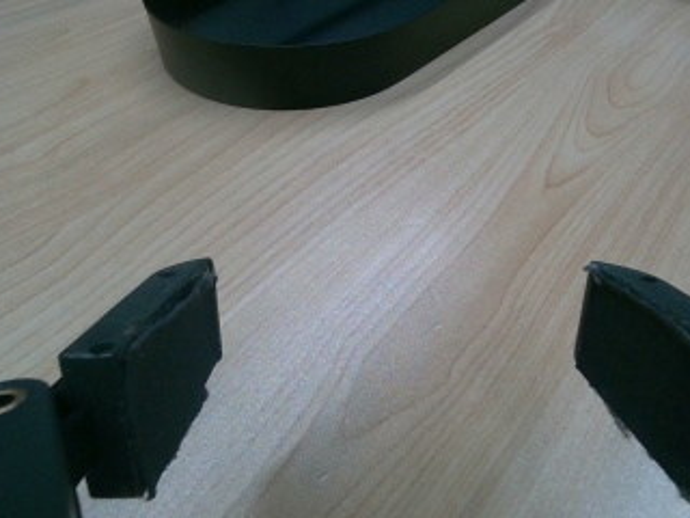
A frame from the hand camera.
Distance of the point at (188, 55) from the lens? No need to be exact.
218 mm.
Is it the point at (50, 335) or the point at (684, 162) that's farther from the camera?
The point at (684, 162).
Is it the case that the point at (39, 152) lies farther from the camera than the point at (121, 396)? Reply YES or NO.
YES.
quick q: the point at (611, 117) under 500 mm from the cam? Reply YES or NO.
YES.
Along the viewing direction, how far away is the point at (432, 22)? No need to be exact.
235 mm.
